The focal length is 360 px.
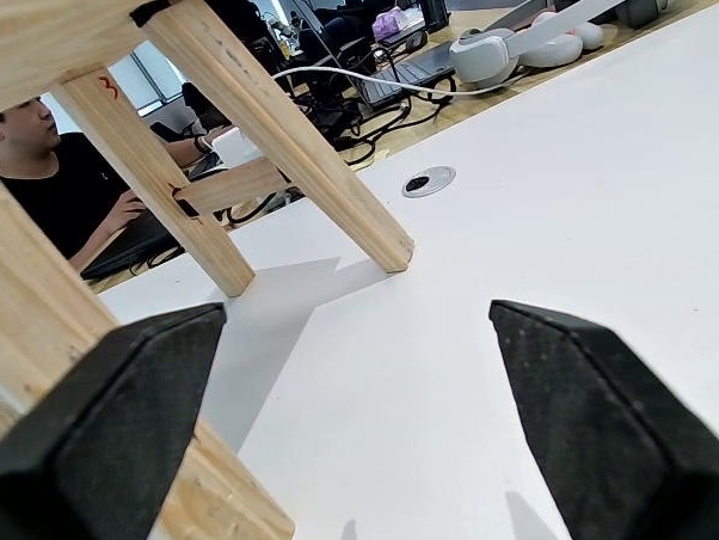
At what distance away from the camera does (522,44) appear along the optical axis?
0.49m

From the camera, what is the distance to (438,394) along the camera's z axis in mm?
189

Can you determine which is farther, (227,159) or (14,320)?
(227,159)

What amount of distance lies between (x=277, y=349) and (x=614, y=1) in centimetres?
55.0

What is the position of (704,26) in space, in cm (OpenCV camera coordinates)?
(38.1, -26.9, 40.6)

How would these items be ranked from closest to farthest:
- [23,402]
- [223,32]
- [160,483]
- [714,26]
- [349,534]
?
[160,483] → [23,402] → [349,534] → [223,32] → [714,26]

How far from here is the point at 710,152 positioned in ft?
0.82

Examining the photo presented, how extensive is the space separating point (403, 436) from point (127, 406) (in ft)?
0.48

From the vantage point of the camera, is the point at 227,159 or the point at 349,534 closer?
the point at 349,534

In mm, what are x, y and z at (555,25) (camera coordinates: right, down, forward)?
(243, -301, 466)

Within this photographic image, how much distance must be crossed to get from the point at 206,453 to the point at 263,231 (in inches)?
14.25

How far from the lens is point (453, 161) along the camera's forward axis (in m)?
0.40

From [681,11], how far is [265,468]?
705 millimetres

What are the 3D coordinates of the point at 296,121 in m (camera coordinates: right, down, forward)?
(-0.041, -0.097, 0.243)

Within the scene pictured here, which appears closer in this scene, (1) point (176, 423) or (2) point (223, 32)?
(1) point (176, 423)

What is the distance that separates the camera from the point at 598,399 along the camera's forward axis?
0.06 m

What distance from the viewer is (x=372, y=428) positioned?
0.621 ft

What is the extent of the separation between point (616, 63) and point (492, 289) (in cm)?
37.1

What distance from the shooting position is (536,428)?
3.05 inches

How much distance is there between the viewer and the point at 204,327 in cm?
8.7

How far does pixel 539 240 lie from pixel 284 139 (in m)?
0.18

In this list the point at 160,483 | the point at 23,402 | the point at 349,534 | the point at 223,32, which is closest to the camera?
the point at 160,483

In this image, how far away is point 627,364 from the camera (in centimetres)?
6.0
